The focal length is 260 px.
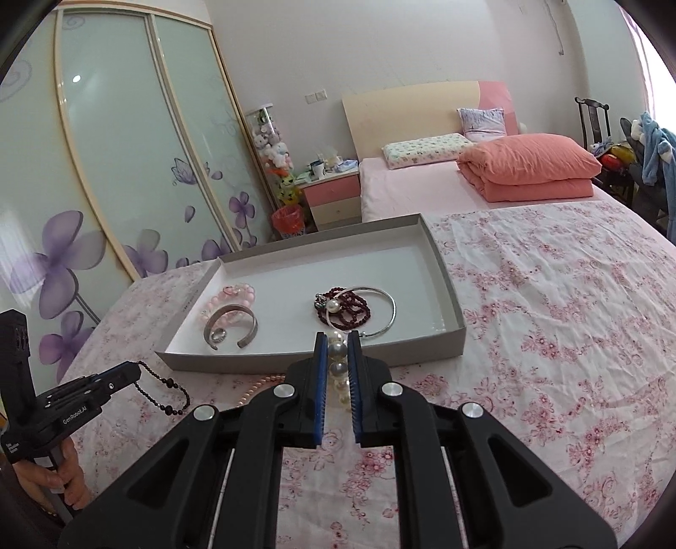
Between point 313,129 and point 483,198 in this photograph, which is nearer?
point 483,198

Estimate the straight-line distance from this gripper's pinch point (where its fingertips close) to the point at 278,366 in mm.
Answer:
105

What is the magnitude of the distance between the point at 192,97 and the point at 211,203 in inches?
31.89

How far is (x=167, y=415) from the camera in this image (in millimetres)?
203

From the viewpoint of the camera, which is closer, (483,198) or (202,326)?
(202,326)

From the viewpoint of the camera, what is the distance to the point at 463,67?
146.0 centimetres

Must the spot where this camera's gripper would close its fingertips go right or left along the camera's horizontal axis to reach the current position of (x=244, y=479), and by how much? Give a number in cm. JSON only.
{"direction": "left", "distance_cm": 2.2}

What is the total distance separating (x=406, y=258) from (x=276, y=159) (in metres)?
1.957

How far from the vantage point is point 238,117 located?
1.847m

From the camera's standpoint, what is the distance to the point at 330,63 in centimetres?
160.0

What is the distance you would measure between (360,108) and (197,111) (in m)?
1.237

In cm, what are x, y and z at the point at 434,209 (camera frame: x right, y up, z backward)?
(42.1, 28.0, -105.6)

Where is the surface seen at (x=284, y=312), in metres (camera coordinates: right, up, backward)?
(-0.061, -0.044, -0.293)

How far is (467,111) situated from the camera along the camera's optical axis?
1.568m

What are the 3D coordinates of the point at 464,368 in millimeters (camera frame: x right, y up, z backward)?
(100, -74, -177)

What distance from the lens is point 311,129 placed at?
1958 mm

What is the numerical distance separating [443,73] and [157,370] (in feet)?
8.026

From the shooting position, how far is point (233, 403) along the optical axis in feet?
0.679

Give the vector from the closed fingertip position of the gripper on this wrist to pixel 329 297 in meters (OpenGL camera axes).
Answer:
(-0.010, 0.010, -0.156)

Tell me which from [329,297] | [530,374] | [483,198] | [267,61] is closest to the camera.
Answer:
[530,374]

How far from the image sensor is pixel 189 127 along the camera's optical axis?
1.273 m

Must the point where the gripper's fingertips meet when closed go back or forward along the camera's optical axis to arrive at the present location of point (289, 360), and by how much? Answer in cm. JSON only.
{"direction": "forward", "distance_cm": 7.3}

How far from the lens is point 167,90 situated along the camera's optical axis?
102.4 centimetres

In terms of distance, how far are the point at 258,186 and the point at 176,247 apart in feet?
3.790

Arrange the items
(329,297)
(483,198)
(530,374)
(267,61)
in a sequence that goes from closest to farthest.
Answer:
(530,374) < (329,297) < (483,198) < (267,61)

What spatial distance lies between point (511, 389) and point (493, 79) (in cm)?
250.8

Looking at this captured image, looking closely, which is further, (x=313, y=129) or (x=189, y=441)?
(x=313, y=129)
